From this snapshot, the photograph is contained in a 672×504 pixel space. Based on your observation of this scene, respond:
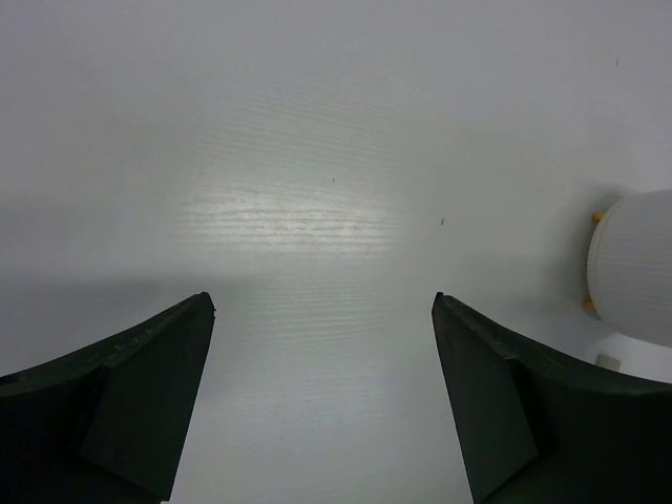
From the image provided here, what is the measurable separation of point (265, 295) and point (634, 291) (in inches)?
12.30

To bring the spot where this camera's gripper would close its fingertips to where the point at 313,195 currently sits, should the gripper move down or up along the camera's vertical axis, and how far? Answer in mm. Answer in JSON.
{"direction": "up", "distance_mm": 58}

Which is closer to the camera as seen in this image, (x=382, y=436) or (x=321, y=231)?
(x=321, y=231)

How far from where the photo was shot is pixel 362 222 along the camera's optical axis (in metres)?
0.302

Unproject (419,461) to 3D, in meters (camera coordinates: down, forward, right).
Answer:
(0.171, 0.334, 0.065)

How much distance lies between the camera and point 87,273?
0.757 feet

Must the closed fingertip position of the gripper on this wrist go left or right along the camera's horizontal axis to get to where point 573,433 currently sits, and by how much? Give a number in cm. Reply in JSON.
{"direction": "right", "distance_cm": 4.3}

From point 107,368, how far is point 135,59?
21.7cm

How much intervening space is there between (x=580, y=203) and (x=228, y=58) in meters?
0.348

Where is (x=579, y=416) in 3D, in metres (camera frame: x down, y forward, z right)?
(0.024, 0.061, 0.036)

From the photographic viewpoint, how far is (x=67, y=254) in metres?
0.226

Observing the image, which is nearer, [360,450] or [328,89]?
[328,89]

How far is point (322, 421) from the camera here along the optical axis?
296 millimetres

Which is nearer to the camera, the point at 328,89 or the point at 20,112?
the point at 20,112

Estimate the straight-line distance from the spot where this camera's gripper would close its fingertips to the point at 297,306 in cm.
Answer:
13.8

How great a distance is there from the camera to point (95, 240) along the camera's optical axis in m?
0.232

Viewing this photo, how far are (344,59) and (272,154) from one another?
8.9 cm

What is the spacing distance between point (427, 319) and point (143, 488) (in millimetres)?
262

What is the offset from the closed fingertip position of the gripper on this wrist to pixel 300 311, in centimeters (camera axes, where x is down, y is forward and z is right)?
(2.2, 13.6, -2.0)

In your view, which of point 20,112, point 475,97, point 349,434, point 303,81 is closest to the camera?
point 20,112

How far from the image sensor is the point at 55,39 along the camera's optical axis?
220mm

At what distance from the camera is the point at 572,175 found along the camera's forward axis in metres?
0.397

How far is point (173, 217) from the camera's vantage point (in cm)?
24.8

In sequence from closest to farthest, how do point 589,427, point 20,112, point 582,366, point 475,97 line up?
point 589,427, point 582,366, point 20,112, point 475,97

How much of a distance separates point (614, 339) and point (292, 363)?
1.189 ft

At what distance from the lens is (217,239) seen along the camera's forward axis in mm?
260

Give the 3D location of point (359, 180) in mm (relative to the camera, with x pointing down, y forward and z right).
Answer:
(-53, 300, 14)
